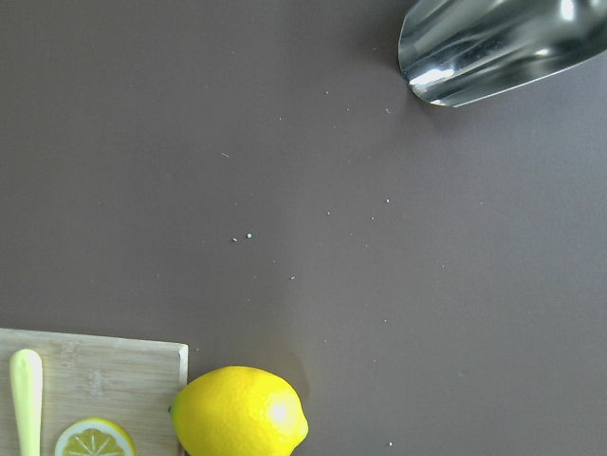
1. Distance, the surface at 534,279 to the metal scoop at 492,48?
A) 10.0 centimetres B) 16.2 centimetres C) 6.2 centimetres D) 26.0 centimetres
B) 16.2 centimetres
2. Could you check if the metal scoop at 492,48 is closer to the camera than 57 centimetres?
A) Yes B) No
A) Yes
3. Which is the more faraway one, the surface at 72,255 or the surface at 211,414?
A) the surface at 72,255 B) the surface at 211,414
A) the surface at 72,255
